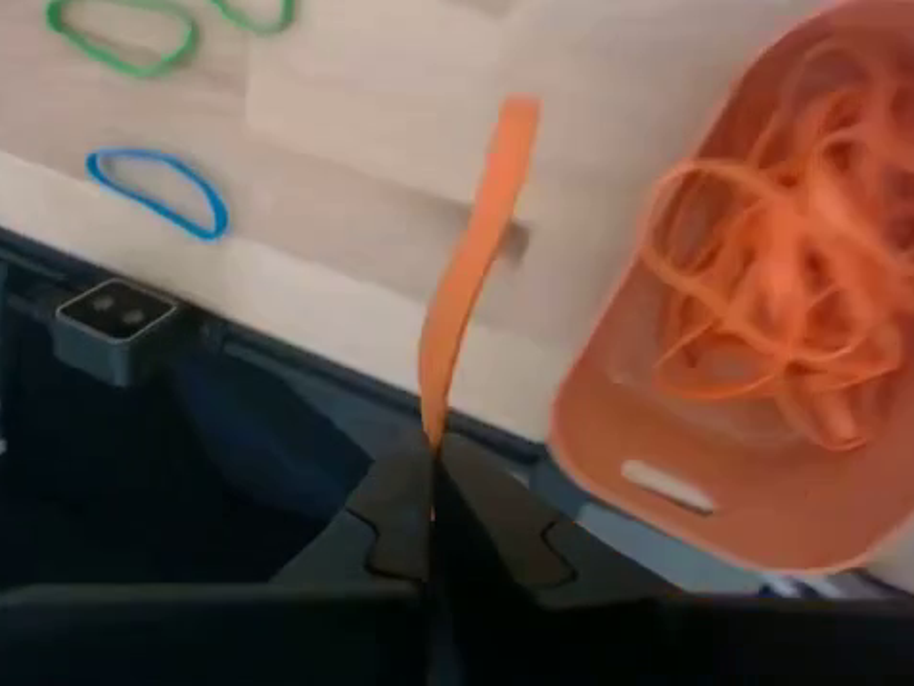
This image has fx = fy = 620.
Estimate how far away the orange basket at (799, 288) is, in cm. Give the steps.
Actual size ~ 15.9 cm
Edge pixels: (770, 46), (770, 568)
Size in pixels = 568 - 46 = 522 px
Depth = focal length * actual size / size in pixels = 620 * 15.9 / 522 = 18.9 cm
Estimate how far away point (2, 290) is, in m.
0.368
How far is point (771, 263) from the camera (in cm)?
18.2
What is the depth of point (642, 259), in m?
0.197
